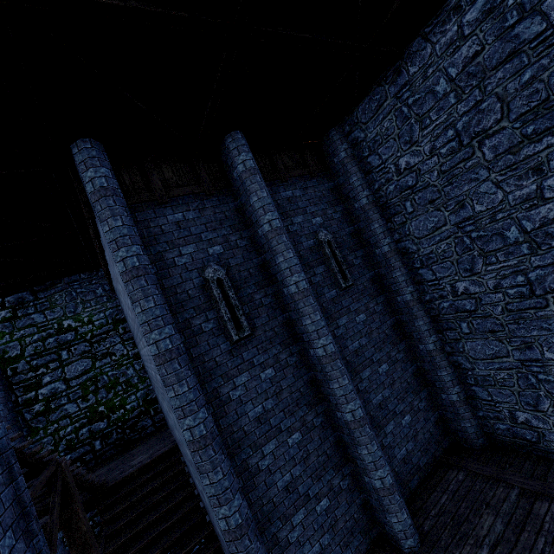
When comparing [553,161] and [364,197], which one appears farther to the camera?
[364,197]

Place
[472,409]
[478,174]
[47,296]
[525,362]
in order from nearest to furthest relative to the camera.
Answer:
[478,174] < [525,362] < [472,409] < [47,296]

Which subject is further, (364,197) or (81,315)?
(81,315)

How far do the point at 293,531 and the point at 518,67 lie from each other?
965cm

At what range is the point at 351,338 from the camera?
292 inches

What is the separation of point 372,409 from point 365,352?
142 centimetres

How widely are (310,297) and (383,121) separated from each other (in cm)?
497

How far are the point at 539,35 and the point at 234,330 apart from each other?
748 centimetres

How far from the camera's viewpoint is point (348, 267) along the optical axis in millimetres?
7980

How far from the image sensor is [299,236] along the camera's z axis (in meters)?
7.47

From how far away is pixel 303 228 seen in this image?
24.9 ft

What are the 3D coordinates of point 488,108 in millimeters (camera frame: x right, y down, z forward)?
(4119, -3276, 5391)

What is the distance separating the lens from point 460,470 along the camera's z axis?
7.13m

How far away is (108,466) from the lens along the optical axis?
930cm

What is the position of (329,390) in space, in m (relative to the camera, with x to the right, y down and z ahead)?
(1.17, 2.55, 6.20)

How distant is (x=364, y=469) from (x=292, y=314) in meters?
3.70

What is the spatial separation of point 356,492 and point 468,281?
560 cm

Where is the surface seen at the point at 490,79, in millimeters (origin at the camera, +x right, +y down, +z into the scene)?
(4035, -3740, 5238)

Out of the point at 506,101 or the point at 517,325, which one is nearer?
the point at 506,101

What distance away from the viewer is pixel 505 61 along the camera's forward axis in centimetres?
499

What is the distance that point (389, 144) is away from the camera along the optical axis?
23.6ft

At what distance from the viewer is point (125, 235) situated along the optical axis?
473cm

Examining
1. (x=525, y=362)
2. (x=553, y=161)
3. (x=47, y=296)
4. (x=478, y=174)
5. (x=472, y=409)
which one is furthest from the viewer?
(x=47, y=296)
